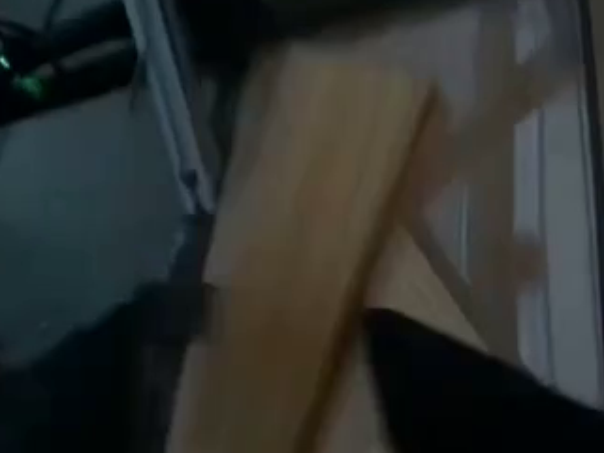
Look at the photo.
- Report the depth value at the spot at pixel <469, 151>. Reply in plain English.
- Depth: 27.4 cm.
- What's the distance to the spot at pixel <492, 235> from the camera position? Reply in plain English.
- I'd estimate 25.1 cm.
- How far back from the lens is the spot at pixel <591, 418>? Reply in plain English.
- Estimated at 7.2 cm.
